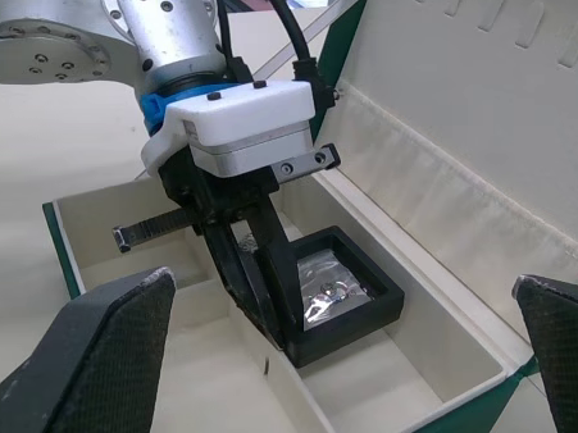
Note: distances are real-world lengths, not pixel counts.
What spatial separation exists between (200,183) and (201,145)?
0.135 ft

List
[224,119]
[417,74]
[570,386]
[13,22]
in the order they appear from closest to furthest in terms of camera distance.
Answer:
[570,386], [224,119], [13,22], [417,74]

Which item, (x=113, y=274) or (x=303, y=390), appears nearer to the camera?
(x=303, y=390)

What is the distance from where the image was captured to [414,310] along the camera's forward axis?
0.270 m

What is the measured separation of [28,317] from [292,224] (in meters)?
0.181

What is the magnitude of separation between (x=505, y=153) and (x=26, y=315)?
0.935 ft

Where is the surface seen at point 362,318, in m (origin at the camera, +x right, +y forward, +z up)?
(0.038, 0.257, -0.053)

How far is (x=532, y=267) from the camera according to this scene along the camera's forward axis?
0.761 feet

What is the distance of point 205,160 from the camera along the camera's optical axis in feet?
0.667

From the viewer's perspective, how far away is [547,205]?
0.226m

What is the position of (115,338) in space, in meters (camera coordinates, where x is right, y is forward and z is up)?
(-0.024, 0.070, -0.017)

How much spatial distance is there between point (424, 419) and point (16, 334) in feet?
0.764

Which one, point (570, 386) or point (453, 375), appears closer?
point (570, 386)

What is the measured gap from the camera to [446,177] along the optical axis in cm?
27.4

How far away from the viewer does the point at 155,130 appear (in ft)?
0.779

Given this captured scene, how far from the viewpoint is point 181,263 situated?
0.334 m

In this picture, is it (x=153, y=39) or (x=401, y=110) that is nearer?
(x=153, y=39)

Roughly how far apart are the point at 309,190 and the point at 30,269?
191 mm

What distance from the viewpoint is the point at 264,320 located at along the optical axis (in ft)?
0.807

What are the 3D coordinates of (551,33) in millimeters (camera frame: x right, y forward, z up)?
(119, 225, 82)

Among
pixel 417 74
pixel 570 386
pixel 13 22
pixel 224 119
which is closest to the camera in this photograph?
pixel 570 386

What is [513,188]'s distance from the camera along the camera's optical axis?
0.241m

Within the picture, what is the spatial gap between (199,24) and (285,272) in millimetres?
124
